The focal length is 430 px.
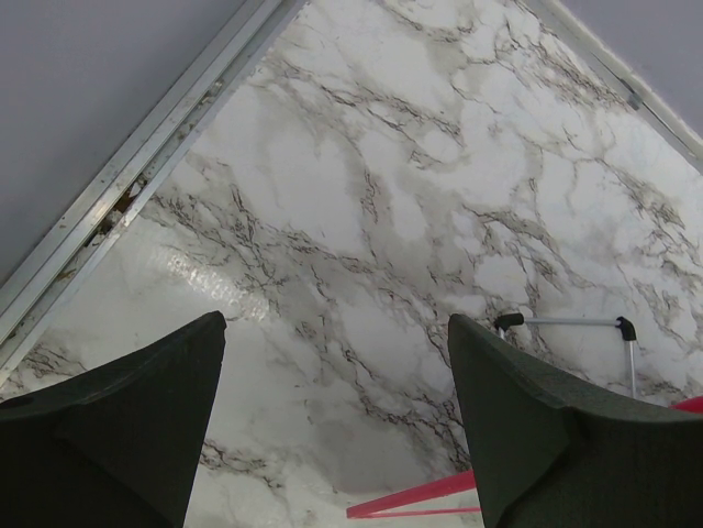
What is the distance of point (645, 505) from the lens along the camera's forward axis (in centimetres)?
5.4

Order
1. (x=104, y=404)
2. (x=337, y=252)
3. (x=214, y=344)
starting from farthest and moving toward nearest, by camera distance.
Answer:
(x=337, y=252) > (x=214, y=344) > (x=104, y=404)

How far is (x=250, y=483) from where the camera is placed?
0.29 metres

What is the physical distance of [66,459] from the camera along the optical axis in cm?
6.7

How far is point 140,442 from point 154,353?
0.02 meters

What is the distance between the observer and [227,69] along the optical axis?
333mm

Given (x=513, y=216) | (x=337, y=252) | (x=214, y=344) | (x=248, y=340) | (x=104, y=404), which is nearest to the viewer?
(x=104, y=404)

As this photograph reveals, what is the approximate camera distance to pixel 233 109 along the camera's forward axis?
0.31 meters

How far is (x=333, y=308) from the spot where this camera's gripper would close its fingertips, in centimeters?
17.4

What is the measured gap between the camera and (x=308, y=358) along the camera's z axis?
312 mm

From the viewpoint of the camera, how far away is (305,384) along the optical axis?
1.017 ft

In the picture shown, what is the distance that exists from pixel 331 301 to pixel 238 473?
5.24 inches

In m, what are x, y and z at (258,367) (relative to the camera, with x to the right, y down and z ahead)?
(-0.067, 0.069, 0.300)

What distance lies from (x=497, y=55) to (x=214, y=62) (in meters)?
0.25

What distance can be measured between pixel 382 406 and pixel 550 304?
0.602ft

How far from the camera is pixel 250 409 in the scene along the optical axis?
0.971ft

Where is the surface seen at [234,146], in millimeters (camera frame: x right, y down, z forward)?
(-87, -88, 310)

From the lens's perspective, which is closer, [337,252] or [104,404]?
[104,404]

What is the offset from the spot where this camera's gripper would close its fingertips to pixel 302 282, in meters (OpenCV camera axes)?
(-0.032, -0.009, 0.168)

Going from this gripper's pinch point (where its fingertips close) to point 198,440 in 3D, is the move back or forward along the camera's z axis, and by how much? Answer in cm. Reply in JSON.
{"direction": "back", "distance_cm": 2.6}

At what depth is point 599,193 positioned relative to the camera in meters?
0.42

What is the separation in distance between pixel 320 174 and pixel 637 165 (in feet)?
1.13

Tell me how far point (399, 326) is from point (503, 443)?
0.24 metres

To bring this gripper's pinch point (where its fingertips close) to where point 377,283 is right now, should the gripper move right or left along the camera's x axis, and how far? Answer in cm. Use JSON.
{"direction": "right", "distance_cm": 2.4}

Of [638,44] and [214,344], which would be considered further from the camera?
[638,44]

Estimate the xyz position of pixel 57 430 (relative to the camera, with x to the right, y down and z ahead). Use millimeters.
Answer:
(-46, 25, 65)
